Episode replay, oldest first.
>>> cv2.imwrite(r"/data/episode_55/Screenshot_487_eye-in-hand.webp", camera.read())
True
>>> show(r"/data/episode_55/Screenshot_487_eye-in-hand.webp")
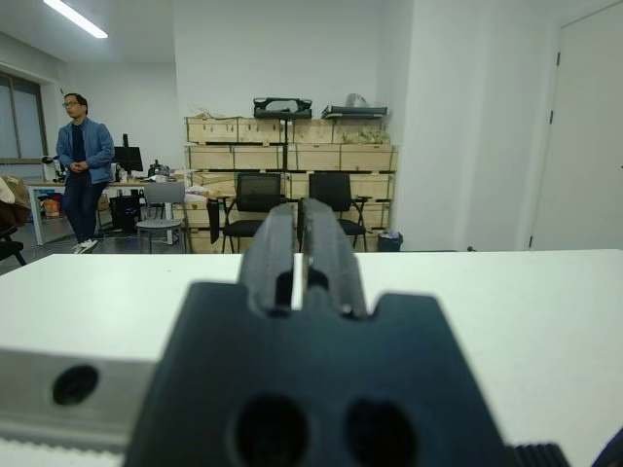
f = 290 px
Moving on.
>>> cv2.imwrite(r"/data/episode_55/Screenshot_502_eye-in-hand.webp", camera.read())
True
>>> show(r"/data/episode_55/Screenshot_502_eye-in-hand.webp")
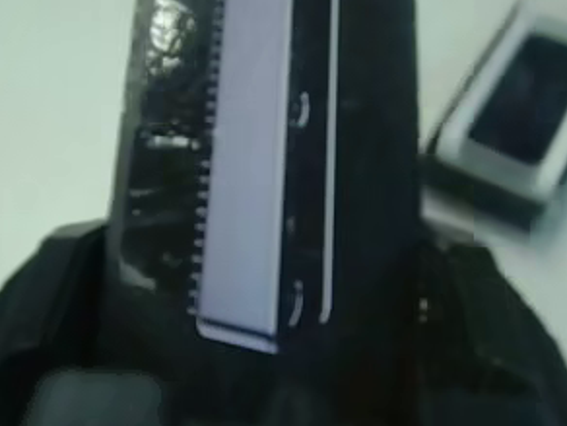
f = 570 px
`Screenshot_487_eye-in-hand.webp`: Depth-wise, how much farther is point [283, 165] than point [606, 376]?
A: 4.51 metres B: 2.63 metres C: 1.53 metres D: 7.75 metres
B
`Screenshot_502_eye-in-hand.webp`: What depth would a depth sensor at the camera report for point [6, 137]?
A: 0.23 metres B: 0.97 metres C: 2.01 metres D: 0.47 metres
A
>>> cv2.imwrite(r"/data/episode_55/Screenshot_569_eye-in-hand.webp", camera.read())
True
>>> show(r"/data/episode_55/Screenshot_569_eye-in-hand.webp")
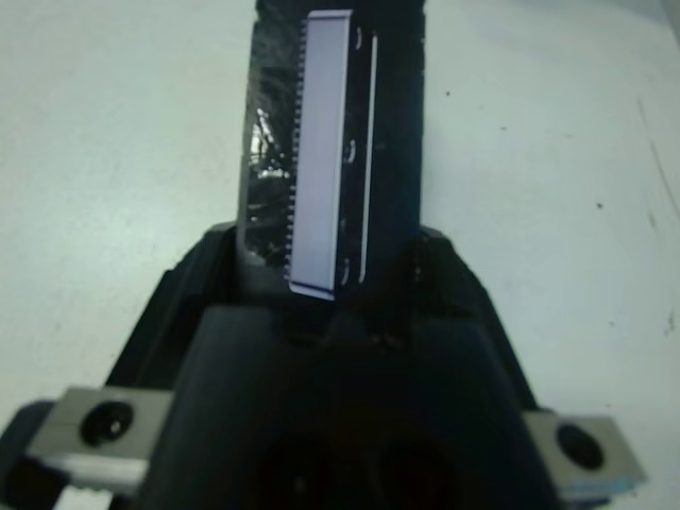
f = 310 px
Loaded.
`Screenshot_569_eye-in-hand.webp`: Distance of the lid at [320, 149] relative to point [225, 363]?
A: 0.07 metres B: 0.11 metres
A
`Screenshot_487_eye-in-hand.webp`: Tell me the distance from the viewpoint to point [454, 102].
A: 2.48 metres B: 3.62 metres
A
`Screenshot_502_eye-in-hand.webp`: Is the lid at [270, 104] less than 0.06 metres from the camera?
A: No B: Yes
A
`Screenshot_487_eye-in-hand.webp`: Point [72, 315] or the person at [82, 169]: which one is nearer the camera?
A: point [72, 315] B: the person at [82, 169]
A
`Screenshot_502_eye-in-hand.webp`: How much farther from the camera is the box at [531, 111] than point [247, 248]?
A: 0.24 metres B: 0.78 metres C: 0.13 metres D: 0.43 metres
C
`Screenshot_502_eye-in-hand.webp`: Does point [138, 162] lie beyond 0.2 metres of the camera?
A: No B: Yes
A
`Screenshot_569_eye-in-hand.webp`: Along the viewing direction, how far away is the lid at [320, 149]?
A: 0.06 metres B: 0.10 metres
B
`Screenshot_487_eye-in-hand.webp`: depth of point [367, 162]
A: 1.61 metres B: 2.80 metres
B
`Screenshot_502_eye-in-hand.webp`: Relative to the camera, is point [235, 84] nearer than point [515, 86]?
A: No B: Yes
B
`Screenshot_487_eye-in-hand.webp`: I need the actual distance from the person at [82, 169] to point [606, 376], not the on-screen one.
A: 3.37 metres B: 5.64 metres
A
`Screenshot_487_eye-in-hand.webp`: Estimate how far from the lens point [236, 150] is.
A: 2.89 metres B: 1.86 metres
A
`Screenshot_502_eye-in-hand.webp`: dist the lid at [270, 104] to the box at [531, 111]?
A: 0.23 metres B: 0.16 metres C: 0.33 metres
B
